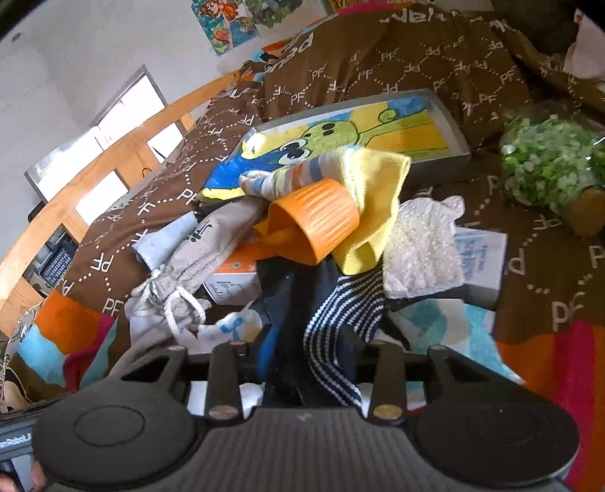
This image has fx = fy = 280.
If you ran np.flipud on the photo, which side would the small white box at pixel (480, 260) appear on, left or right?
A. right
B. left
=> A.
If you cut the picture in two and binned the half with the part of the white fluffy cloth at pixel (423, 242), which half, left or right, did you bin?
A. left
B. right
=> B.
